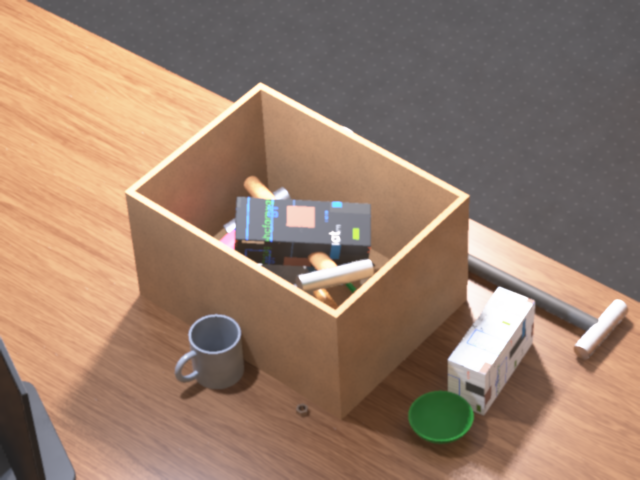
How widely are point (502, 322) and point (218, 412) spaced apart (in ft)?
1.413

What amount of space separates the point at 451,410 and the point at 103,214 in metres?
0.682

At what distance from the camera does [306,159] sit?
10.644ft

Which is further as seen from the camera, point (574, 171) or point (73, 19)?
point (73, 19)

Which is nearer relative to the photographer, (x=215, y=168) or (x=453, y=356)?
(x=453, y=356)

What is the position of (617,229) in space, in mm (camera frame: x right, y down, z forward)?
(643, -23, 4562)

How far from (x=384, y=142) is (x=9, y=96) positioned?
139.8cm

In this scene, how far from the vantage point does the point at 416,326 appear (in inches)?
121.85

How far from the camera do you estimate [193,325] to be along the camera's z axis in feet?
10.072

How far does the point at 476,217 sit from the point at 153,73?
122.0cm

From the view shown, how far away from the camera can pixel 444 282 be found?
3.102 m

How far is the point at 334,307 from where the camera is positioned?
3.145 m

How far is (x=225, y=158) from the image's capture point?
3224 millimetres

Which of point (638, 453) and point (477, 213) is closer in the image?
point (638, 453)

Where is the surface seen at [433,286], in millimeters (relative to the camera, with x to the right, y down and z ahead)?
(166, 68, 3079)

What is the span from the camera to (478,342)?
9.875ft

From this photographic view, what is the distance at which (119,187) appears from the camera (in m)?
3.391

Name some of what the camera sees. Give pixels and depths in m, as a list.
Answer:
- mug [213,353]: 3.031 m
- box [301,231]: 3.031 m
